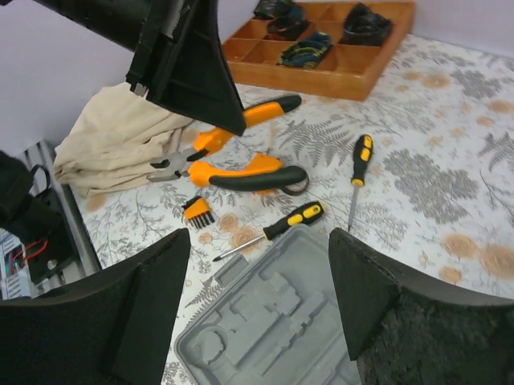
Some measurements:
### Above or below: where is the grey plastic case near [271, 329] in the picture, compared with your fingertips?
below

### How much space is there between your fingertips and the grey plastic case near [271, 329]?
0.213 metres

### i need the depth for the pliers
0.242 metres

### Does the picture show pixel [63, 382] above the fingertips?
no

